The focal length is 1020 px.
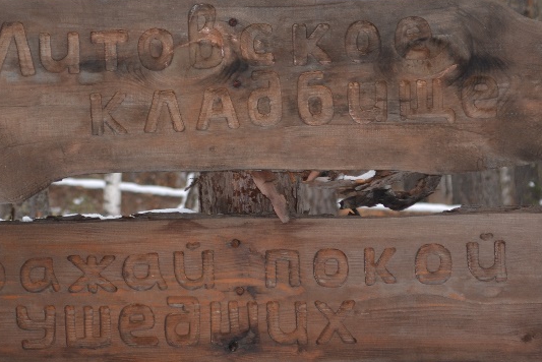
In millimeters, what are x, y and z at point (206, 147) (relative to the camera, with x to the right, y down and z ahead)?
(-155, -80, 2487)

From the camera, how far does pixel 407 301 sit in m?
2.48

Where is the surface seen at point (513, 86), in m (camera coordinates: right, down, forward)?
(0.59, -0.23, 2.47)

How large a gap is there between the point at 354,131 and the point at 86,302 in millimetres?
784

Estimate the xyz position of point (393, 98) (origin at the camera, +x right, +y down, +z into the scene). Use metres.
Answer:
(0.30, -0.20, 2.47)

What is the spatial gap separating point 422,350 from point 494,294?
222 mm

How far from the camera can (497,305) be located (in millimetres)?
2459

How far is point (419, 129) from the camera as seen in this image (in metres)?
2.47

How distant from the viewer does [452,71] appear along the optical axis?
8.08 ft

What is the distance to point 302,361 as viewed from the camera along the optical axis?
2.48 meters

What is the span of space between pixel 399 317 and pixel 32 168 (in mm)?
969

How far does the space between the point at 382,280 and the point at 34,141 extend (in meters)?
0.92

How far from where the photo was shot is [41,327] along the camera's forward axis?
2545mm

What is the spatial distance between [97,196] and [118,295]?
16.5m

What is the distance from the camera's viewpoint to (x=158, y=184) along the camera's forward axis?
65.0ft

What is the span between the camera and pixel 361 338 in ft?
8.10

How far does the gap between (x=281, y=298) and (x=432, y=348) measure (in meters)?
0.39

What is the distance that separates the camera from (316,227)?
2.51 metres
